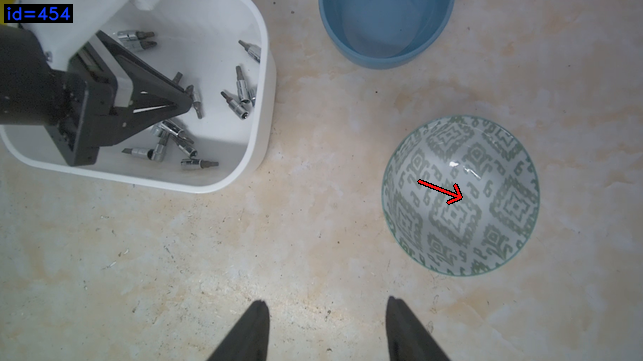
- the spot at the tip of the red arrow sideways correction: right by 0.123 m
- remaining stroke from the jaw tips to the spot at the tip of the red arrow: 0.128 m
